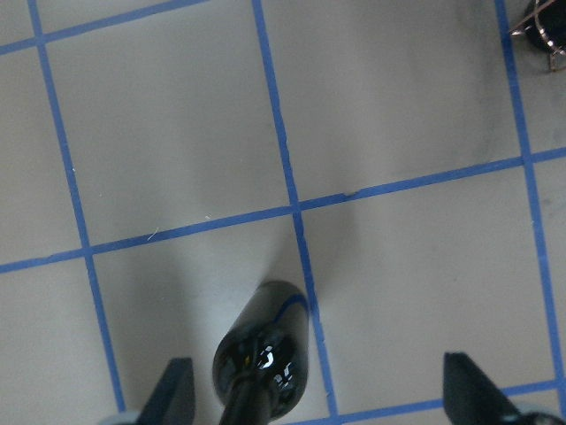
How far must the fingertips go to be at the bottle seen at (260,367)?
0.132m
